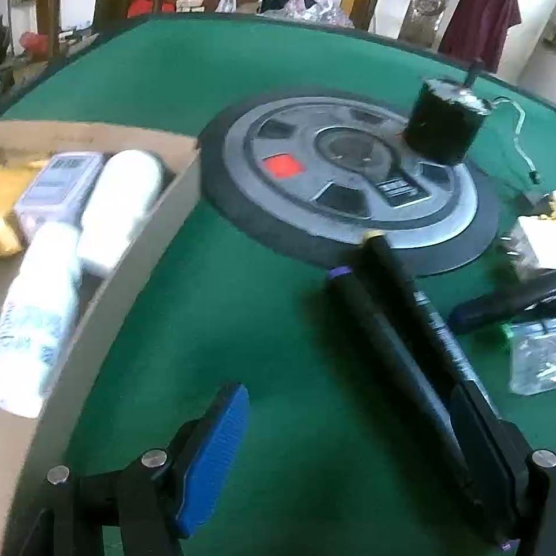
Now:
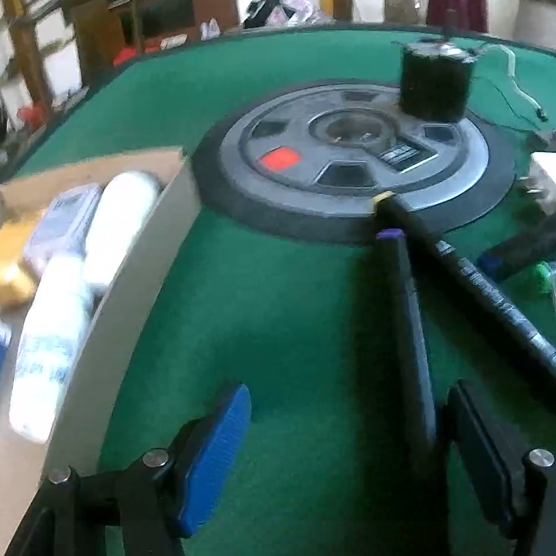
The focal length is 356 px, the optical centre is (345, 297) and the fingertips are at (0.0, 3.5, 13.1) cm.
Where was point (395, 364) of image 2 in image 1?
[367, 391]
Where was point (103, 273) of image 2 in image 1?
[98, 253]
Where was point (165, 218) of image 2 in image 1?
[169, 208]
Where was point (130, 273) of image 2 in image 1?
[131, 261]
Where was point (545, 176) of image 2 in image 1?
[525, 241]
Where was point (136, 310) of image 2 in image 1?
[126, 298]
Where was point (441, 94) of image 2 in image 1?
[447, 137]
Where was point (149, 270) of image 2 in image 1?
[145, 259]
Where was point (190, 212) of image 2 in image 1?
[189, 203]
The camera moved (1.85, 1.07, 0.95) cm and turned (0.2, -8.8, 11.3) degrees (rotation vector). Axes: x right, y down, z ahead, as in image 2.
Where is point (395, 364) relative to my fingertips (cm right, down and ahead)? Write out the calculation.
Same point in image 1: (367, 391)
Lens distortion: small
Corrected for the turn = (367, 391) rotated by (-0.2, 8.8, -11.3) degrees = (441, 383)
Parallax in x = 441 - 395 = 46 px
Pixels from centre = 441 - 345 = 96 px
Depth = (focal length * move right - pixels from centre * move ahead) / parallax = (356 * 1.85 - 96 * 0.95) / 46 = (658.6 - 91.2) / 46 = 567.4 / 46 = 12.3 cm
Right of the camera = (x - centre x) * depth / focal length = (395 - 345) * 12.3 / 356 = 1.7 cm
Down from the camera = (y - centre y) * depth / focal length = (364 - 297) * 12.3 / 356 = 2.3 cm
From the fingertips = (right, down, depth) - fingertips = (1.7, 2.3, 12.3) - (0.0, 3.5, 13.1) = (1.7, -1.2, -0.8) cm
Between the fingers? maybe
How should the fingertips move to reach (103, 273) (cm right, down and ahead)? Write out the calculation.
Same point in image 1: (98, 253)
Lens distortion: large, but it mostly cancels out here
Corrected for the turn = (98, 253) rotated by (-0.2, 8.8, -11.3) degrees = (168, 298)
Parallax in x = 168 - 103 = 65 px
Pixels from centre = 168 - 345 = -177 px
Depth = (focal length * move right - pixels from centre * move ahead) / parallax = (356 * 1.85 - (-177) * 0.95) / 65 = (658.6 - (-168.15)) / 65 = 826.75 / 65 = 12.7 cm
Right of the camera ≈ -10.5 cm
Down from the camera ≈ -1.0 cm
From the fingertips = (right, down, depth) - fingertips = (-10.5, -1.0, 12.7) - (0.0, 3.5, 13.1) = (-10.5, -4.5, -0.4) cm
Between the fingers? no
